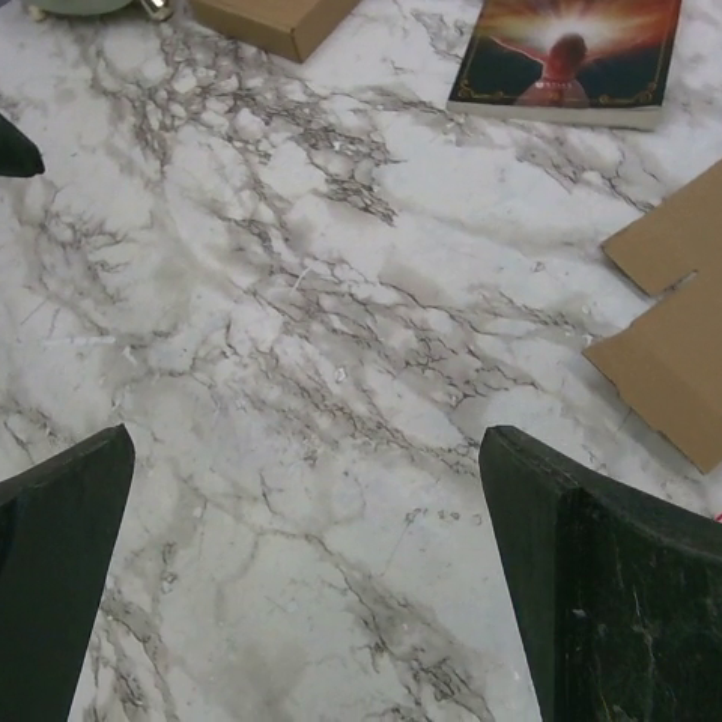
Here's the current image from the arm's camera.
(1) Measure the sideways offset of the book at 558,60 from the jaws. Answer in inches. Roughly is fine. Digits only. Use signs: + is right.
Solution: 7
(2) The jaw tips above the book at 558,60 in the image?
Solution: no
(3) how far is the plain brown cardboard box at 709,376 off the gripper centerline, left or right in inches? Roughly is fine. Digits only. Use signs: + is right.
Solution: 9
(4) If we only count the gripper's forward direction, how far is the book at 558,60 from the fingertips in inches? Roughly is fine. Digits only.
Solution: 14
